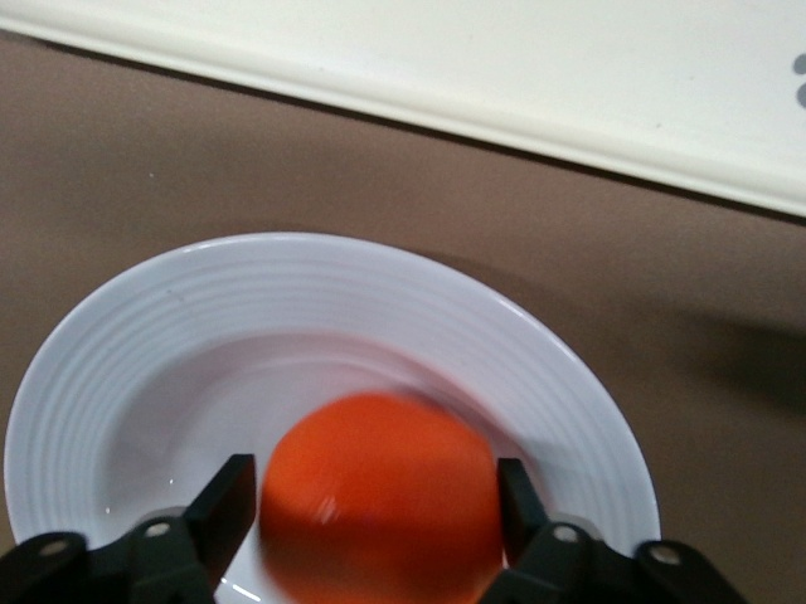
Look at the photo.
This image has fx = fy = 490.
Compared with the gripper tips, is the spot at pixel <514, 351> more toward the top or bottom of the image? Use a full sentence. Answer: The spot at pixel <514, 351> is nearer the top of the image than the gripper tips.
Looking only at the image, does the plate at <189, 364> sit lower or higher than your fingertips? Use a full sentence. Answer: In the image, the plate at <189, 364> appears higher than the fingertips.
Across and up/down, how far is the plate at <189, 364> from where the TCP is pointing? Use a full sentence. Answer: The in-plane displacement between the gripper axis and the plate at <189, 364> amounts to 6.0 cm to the left and 4.4 cm up.
